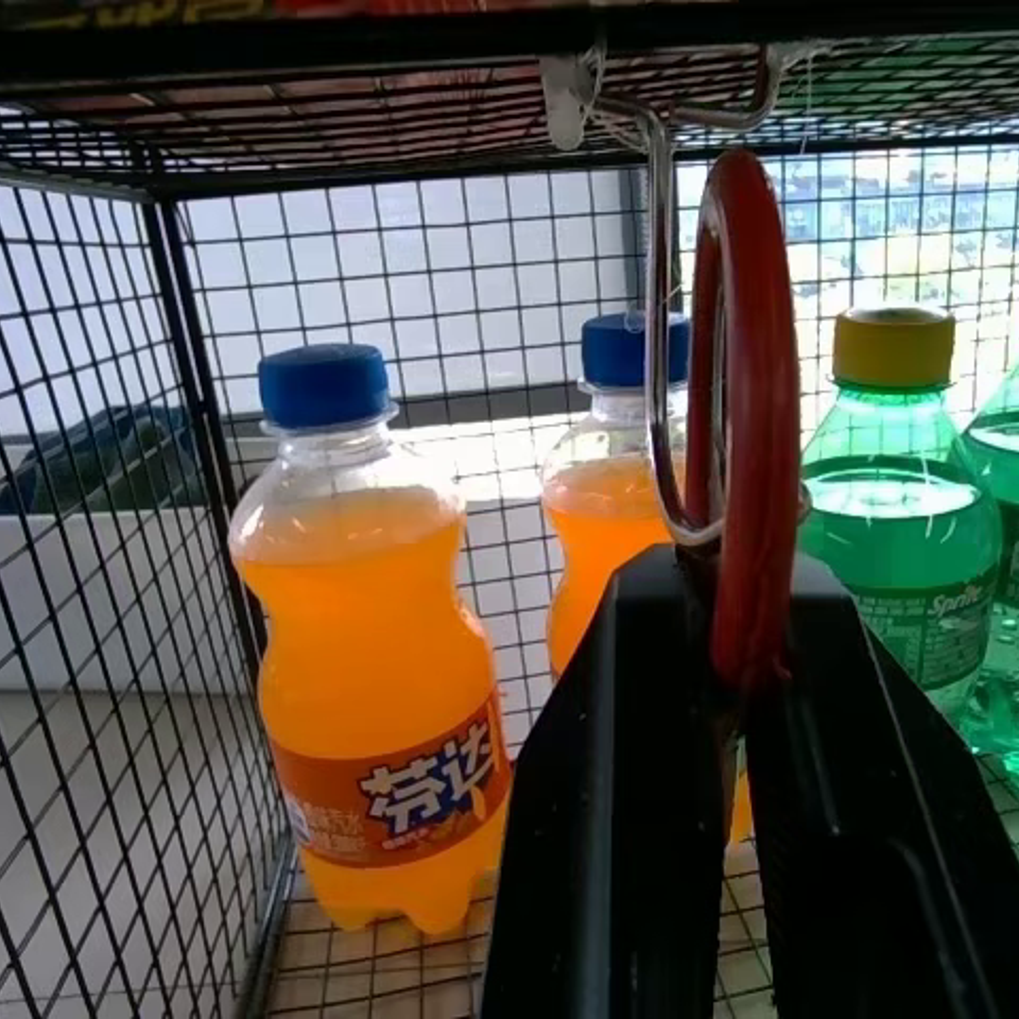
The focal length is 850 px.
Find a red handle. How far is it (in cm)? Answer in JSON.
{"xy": [744, 287], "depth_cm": 6.0}
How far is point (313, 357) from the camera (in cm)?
20.0
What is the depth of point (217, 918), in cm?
24.3
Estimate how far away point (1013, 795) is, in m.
0.286
